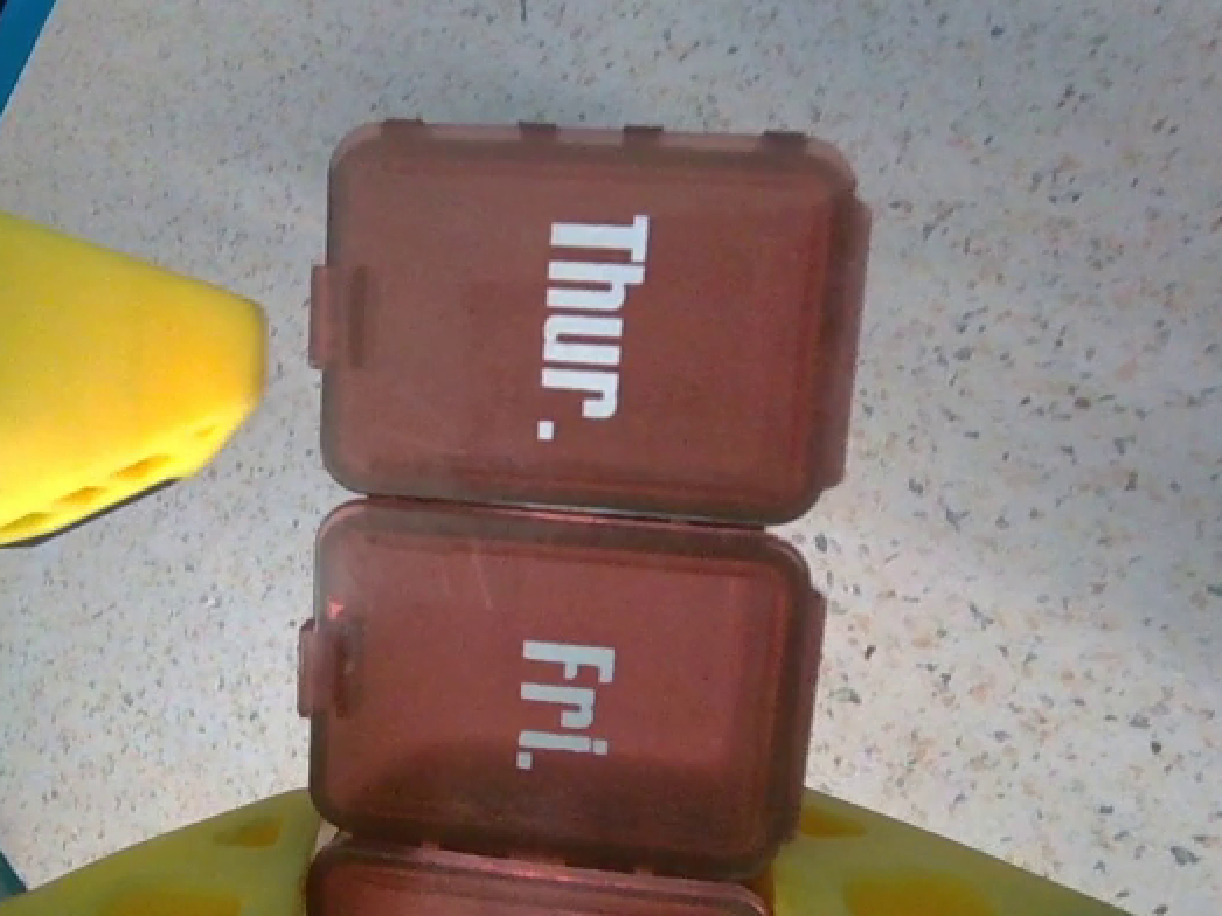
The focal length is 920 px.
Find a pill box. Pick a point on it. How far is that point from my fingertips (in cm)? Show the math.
Where the fingertips would meet: at (538, 835), depth ≈ 9.3 cm
Pill box: at (571, 316), depth ≈ 6.7 cm
Forward = object depth - fingertip depth = 6.7 - 9.3 = -2.6 cm
Right of the fingertips ≈ 0.2 cm
Down from the fingertips ≈ -4.8 cm
Straight-line distance = sqrt(forward^2 + right^2 + down^2) = sqrt((-2.6)^2 + 0.2^2 + (-4.8)^2) = 5.5 cm
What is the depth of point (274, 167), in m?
0.38
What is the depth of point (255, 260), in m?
0.37
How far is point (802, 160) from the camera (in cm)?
6.4
